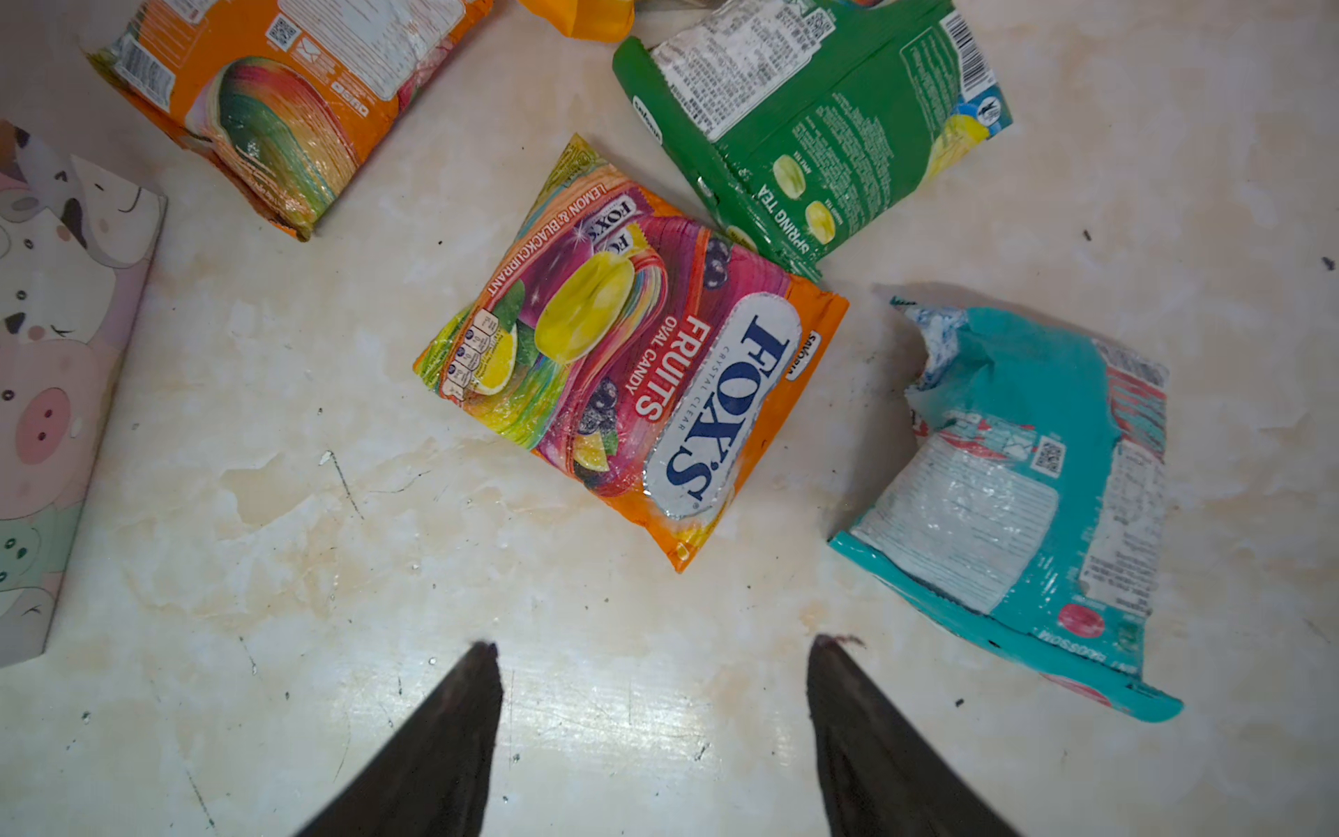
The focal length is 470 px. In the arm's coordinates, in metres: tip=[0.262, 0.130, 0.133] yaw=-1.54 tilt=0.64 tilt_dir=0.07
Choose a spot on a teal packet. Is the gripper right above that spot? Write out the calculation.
Teal packet: at (1011, 533)
Spot straight below the gripper: (652, 563)
Error right in the picture ≈ 0.137 m
Error up in the picture ≈ 0.017 m
Picture right, in the arm's axes = (cos(yaw), sin(yaw)) = (cos(-1.54), sin(-1.54)) = (0.031, -1.000)
Picture up, in the arm's axes = (-sin(yaw), cos(yaw)) = (1.000, 0.031)
Move = error right * picture right + error up * picture up = 0.137 * (0.031, -1.000) + 0.017 * (1.000, 0.031) = (0.021, -0.136) m
Target = tip + move = (0.262, 0.130) + (0.021, -0.136) = (0.283, -0.006) m
Distance to move = sqrt(0.021^2 + (-0.136)^2) = 0.138 m
Lined up (within 0.02 m)? 0.138 >= 0.02, so no
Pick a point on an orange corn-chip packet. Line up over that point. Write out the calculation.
Orange corn-chip packet: at (276, 85)
Spot straight below the gripper: (652, 563)
Error right in the picture ≈ -0.170 m
Error up in the picture ≈ 0.201 m
Picture right, in the arm's axes = (cos(yaw), sin(yaw)) = (cos(-1.54), sin(-1.54)) = (0.031, -1.000)
Picture up, in the arm's axes = (-sin(yaw), cos(yaw)) = (1.000, 0.031)
Move = error right * picture right + error up * picture up = -0.170 * (0.031, -1.000) + 0.201 * (1.000, 0.031) = (0.196, 0.176) m
Target = tip + move = (0.262, 0.130) + (0.196, 0.176) = (0.458, 0.306) m
Distance to move = sqrt(0.196^2 + 0.176^2) = 0.263 m
Lined up before moving (within 0.02 m)? 0.263 >= 0.02, so no
